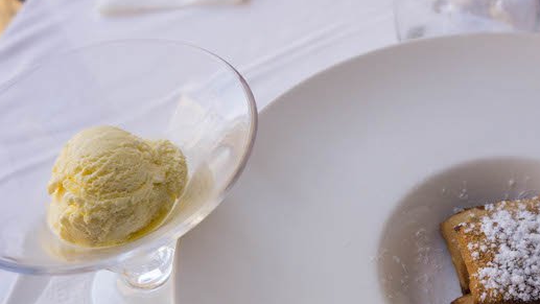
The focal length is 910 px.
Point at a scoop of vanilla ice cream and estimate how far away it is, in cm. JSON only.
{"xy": [113, 186], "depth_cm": 35.4}
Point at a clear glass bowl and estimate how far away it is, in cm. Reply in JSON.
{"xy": [57, 112], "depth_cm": 41.3}
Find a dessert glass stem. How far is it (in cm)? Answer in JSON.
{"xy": [136, 300], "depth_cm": 35.9}
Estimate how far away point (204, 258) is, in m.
0.34
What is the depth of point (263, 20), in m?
0.49
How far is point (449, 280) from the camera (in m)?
0.37
